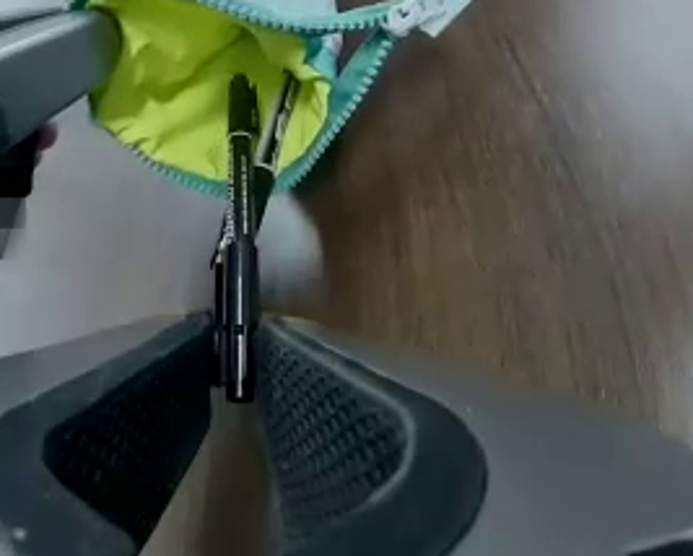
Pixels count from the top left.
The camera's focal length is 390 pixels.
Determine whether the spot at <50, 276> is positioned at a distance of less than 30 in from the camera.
Yep

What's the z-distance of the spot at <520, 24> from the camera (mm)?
~145 mm

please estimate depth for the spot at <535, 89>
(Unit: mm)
~140 mm

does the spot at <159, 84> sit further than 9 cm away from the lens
Yep

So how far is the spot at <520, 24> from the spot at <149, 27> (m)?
~0.157 m

